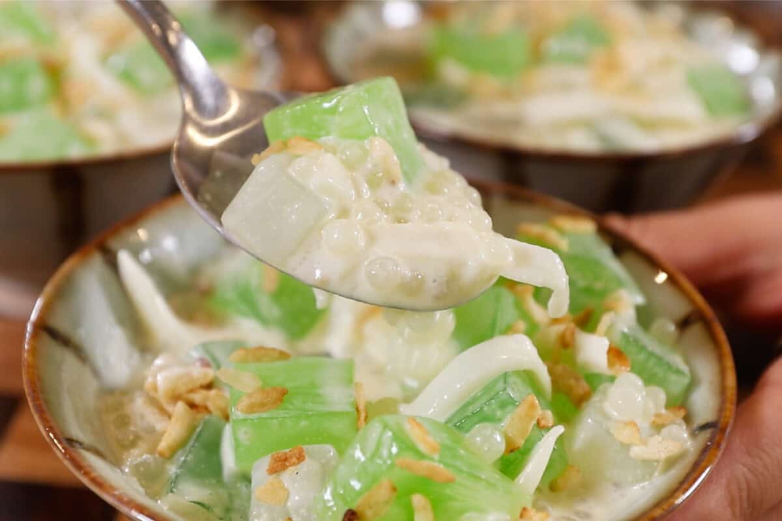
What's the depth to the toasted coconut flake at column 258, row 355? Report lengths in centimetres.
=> 22.7 centimetres
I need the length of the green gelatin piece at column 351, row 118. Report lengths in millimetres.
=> 25 millimetres
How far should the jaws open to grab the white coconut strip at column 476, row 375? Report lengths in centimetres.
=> 0.6 centimetres
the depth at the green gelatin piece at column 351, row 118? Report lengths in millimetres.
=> 224 millimetres
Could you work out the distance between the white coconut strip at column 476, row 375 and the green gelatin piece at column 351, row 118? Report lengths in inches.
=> 1.9 inches
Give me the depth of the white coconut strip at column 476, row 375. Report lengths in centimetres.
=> 21.8 centimetres
